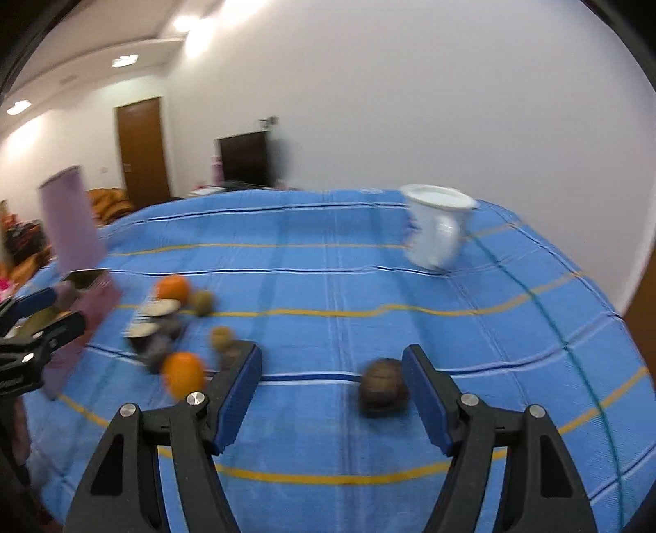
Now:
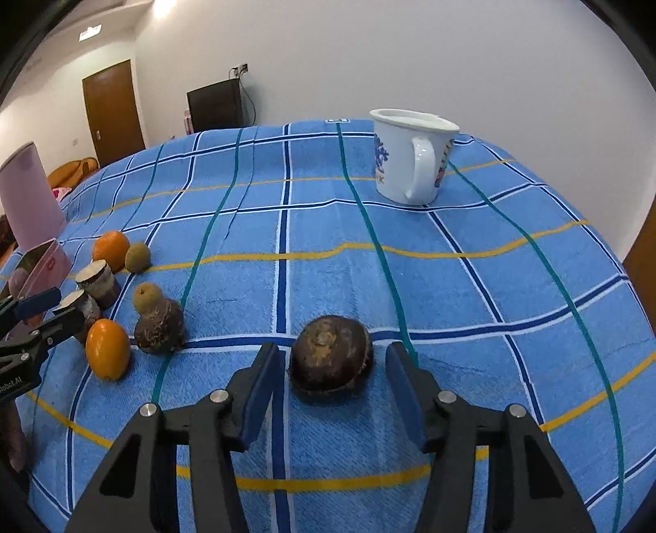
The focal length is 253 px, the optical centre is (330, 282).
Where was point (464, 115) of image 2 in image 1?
[478, 171]
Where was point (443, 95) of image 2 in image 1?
[459, 152]
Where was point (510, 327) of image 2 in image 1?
[512, 365]
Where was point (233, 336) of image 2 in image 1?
[305, 373]
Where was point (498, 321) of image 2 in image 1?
[502, 360]
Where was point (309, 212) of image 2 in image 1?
[354, 277]
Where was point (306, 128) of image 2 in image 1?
[345, 196]
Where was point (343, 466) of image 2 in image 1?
[394, 463]
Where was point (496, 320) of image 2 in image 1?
[501, 360]
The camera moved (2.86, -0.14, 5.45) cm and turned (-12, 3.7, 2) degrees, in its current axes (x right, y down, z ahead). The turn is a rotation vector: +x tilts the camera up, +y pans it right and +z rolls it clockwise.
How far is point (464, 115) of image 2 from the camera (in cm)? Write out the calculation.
In image 1: (478, 171)
Lens distortion: too large to triangulate
Depth by eye ≈ 80.4 cm
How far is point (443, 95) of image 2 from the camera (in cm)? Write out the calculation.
In image 1: (459, 152)
Lens distortion: too large to triangulate
Depth by eye ≈ 79.6 cm
